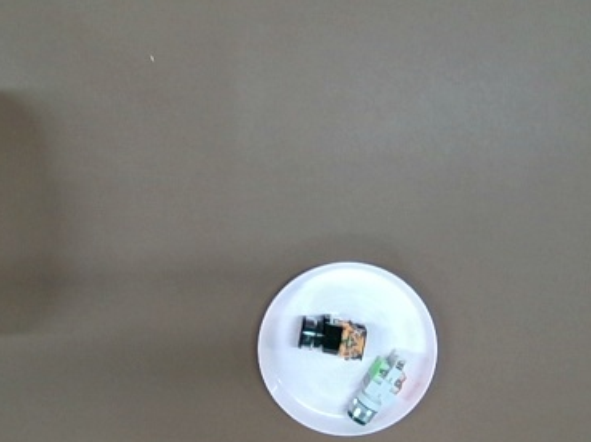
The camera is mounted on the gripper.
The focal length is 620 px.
**How wide is the white plate, so I know how far to open the claw in cm? Leave out the unit.**
18.4

**For this image, determine the depth of the white plate. [cm] Leave out the unit.**
65.7

